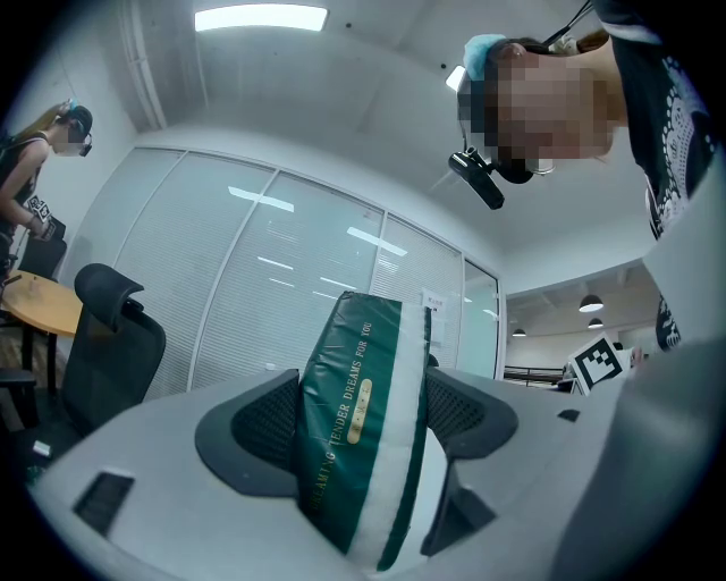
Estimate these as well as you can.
sensor-to-spot at pixel (378,232) distance: 1.48 metres
estimated 3D distance, the spot at pixel (241,252) to the spot at pixel (327,180): 0.99 metres
distance from the spot at pixel (424,157) to the spot at pixel (279,301): 2.44 metres
the spot at pixel (327,180) distance from viewpoint: 1.41 metres
the spot at pixel (241,252) distance to camera: 1.04 metres
